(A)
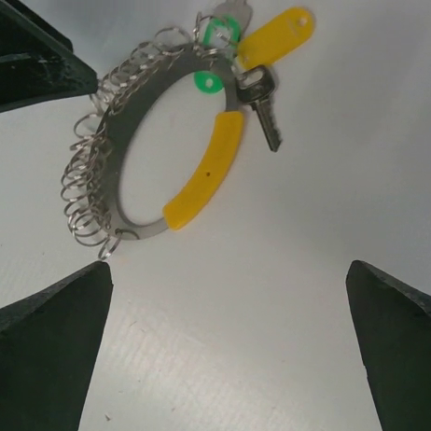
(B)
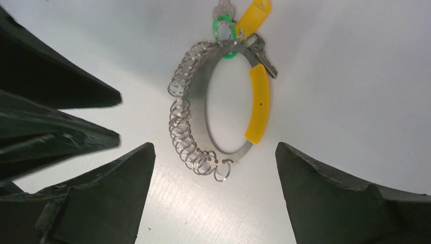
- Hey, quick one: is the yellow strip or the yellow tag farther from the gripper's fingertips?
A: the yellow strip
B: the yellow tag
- B
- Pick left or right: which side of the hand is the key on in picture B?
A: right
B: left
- A
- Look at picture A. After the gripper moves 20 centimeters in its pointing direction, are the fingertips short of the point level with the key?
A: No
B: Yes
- A
